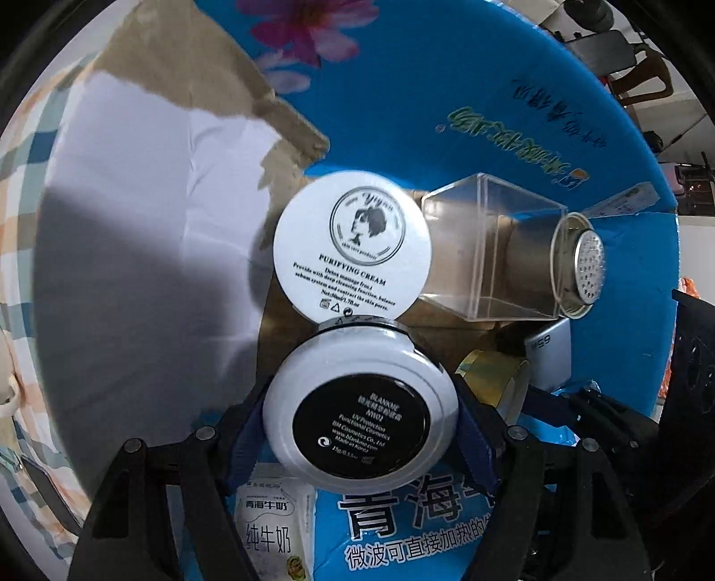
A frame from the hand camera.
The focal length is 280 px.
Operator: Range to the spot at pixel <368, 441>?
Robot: 0.086 m.
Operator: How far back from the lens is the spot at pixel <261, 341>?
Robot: 0.140 m.
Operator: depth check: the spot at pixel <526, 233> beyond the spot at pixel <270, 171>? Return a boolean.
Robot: True
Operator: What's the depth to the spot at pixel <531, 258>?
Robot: 0.143 m.
